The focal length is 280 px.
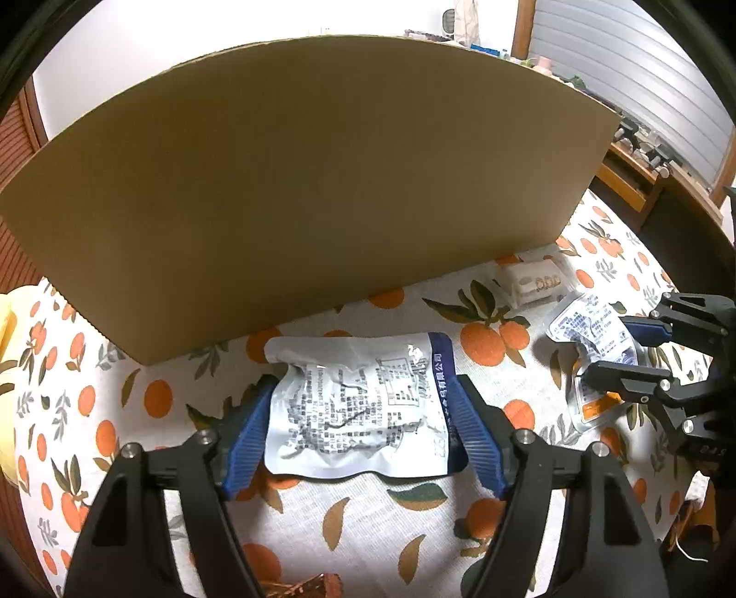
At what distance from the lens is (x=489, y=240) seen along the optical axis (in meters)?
0.146

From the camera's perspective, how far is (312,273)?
0.374 feet

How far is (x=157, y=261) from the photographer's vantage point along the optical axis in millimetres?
75

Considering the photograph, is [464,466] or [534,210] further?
[534,210]

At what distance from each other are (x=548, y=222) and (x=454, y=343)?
0.364 feet

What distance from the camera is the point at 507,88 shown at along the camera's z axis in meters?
0.066

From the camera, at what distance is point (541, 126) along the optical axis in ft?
0.276

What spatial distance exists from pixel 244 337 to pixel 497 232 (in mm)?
147

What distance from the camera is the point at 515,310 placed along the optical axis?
0.150 m

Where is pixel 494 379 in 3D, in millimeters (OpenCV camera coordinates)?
(63, 36, 126)

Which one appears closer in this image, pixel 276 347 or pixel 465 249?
pixel 276 347

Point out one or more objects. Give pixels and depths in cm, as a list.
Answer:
- cardboard box [299,184]: 7.7 cm
- small white wrapped snack [536,283]: 14.6 cm

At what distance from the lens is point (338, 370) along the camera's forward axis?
107mm

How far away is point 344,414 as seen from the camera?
98 mm

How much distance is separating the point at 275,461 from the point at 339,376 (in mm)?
43

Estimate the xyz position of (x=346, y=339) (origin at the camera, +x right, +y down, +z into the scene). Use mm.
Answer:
(-8, 14, 117)

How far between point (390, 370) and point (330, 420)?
3.1 centimetres
